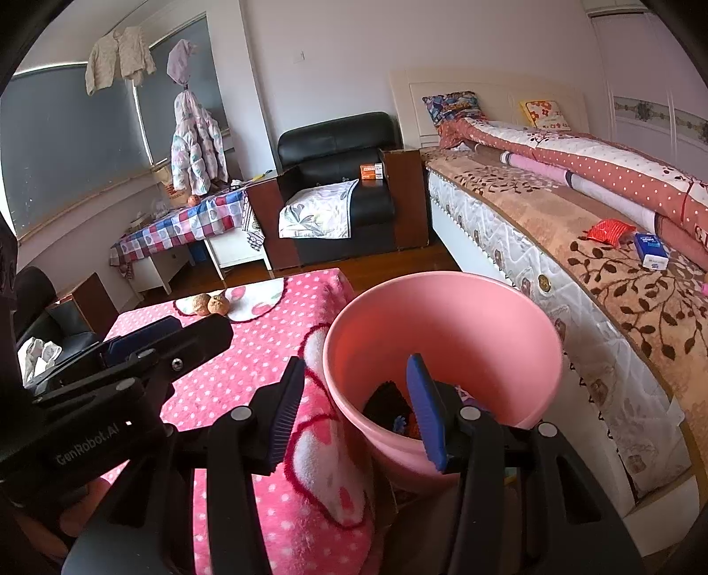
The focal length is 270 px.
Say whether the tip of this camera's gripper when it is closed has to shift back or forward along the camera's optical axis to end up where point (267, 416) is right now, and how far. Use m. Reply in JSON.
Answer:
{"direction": "back", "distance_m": 0.051}

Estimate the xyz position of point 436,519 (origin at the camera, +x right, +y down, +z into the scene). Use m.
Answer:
(0.071, 0.199, 0.168)

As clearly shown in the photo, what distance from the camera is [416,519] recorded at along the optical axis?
0.606 feet

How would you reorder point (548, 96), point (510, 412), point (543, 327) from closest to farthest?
point (543, 327) < point (510, 412) < point (548, 96)

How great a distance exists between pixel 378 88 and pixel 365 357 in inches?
77.20

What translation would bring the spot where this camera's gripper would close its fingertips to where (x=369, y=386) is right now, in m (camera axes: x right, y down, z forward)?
(0.017, 0.084, 0.204)

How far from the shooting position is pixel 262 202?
4.348ft

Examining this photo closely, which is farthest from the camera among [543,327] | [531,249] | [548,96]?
[548,96]

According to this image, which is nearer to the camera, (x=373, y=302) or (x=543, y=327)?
(x=543, y=327)

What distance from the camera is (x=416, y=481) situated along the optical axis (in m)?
0.24

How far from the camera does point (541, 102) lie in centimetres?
129.4

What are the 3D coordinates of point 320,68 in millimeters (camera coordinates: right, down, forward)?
(-252, -1602, 1455)

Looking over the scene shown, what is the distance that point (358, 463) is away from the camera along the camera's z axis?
0.828 ft

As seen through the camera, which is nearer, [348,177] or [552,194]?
[552,194]

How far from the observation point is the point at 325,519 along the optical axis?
0.14 meters

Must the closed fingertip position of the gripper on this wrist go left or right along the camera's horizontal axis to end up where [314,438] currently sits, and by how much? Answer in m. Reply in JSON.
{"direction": "left", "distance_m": 0.034}

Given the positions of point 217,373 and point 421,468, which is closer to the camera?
point 421,468

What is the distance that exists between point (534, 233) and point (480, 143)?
0.88 metres

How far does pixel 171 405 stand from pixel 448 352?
367 millimetres

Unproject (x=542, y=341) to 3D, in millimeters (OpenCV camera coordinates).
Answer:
(182, 49, 217)

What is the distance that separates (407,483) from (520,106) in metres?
2.27

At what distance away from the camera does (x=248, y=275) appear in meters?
1.62

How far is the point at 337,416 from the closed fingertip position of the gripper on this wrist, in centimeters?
14.1

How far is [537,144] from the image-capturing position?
66.2 cm

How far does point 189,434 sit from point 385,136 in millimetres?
1884

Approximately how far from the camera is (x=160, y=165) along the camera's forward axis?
5.944 ft

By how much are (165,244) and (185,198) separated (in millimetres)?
353
